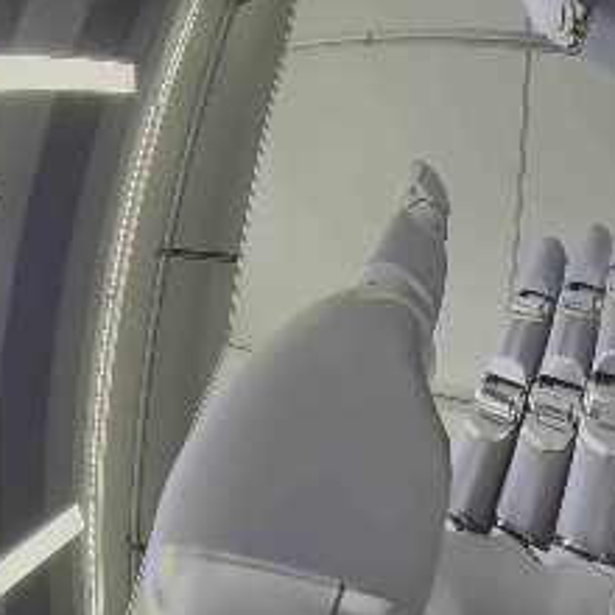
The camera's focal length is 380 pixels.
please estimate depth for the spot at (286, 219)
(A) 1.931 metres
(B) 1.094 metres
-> B
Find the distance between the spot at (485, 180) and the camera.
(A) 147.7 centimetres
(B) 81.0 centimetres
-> B
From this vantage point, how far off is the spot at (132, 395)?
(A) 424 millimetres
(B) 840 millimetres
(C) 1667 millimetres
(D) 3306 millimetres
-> C
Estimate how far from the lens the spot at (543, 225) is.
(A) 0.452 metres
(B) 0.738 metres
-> B
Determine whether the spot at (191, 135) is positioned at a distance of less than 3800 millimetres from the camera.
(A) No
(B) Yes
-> B
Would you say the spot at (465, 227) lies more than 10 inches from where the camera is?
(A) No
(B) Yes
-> B
